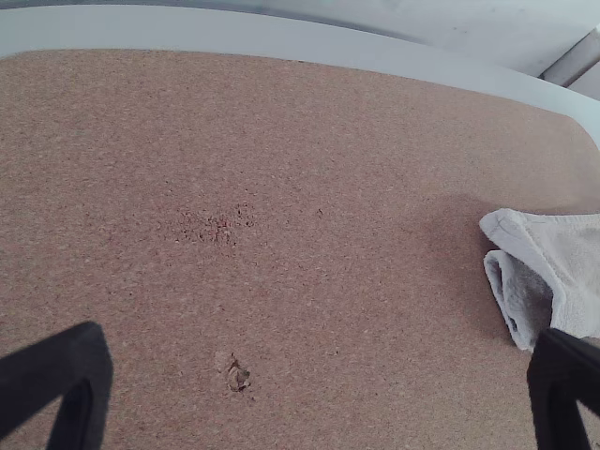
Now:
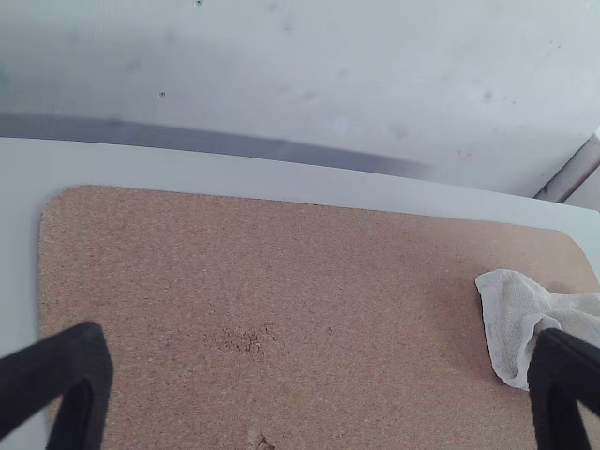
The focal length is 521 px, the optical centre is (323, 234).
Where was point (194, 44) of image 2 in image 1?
out of view
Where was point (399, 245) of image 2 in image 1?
[401, 112]
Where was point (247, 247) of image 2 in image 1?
[216, 109]
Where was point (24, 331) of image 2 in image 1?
out of view
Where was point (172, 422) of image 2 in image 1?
[114, 345]
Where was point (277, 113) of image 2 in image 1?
out of view
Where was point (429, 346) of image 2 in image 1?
[440, 235]
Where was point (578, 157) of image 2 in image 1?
[579, 49]
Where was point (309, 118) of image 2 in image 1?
out of view
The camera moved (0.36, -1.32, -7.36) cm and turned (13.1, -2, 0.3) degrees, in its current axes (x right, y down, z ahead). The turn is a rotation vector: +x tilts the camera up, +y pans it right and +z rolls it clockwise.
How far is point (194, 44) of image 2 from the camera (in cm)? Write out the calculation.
Same point in image 1: out of view, so can't triangulate
Depth: about 59.9 cm
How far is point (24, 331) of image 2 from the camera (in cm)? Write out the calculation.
Same point in image 1: out of view, so can't triangulate
Depth: about 23.7 cm
